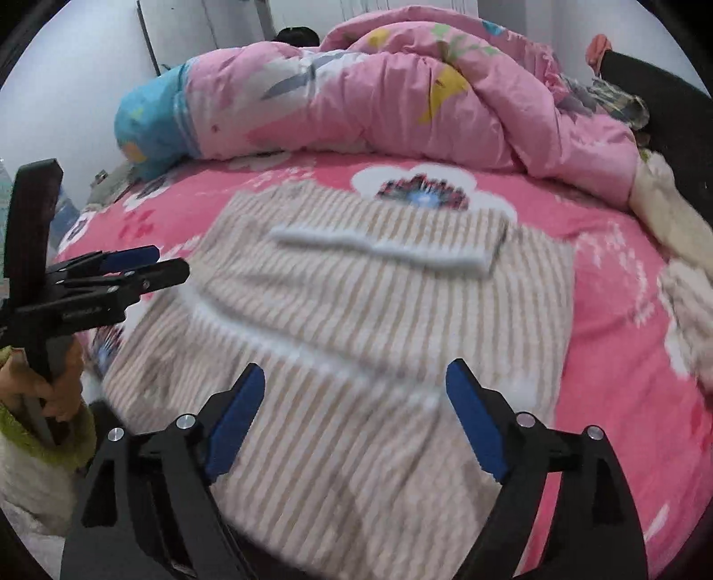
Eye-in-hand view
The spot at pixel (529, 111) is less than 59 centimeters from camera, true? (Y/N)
Y

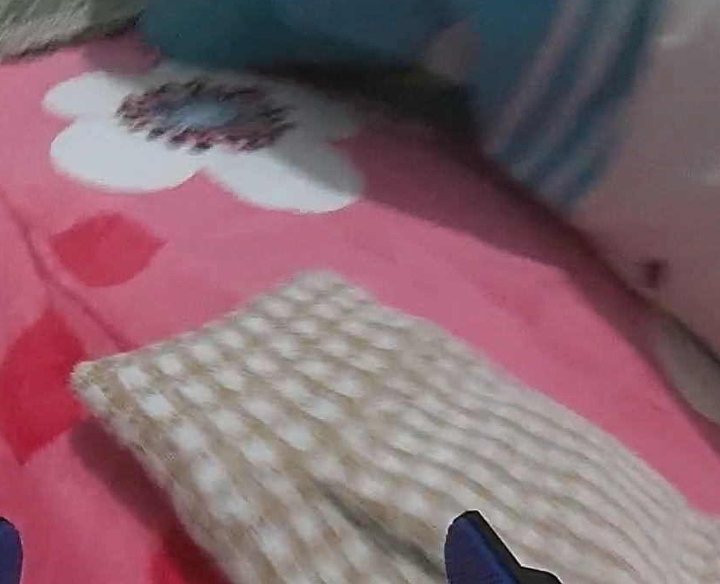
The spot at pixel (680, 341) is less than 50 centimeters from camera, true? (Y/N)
Y

